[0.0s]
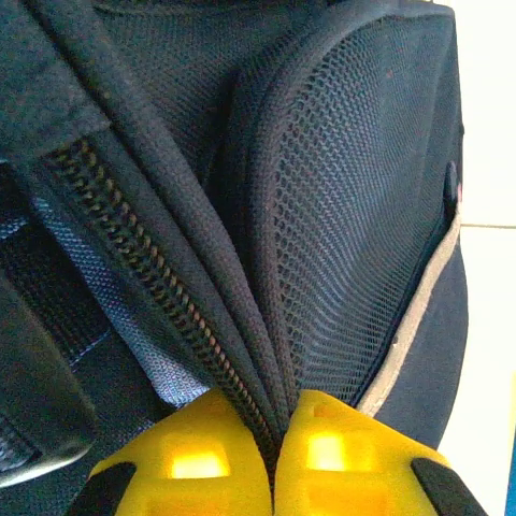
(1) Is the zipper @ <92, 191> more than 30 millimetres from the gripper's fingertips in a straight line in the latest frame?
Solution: Yes
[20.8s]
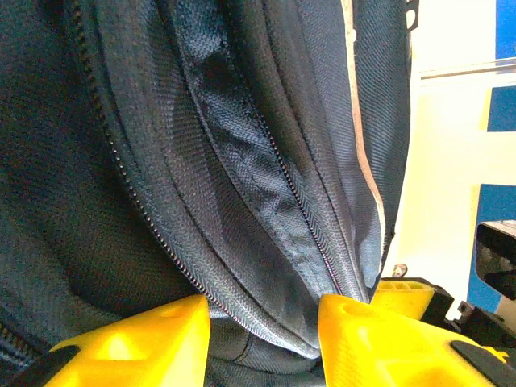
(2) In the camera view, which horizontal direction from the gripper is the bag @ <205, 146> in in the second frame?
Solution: left
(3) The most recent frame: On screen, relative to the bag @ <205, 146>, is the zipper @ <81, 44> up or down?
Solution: up
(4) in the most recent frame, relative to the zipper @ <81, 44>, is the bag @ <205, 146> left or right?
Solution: right
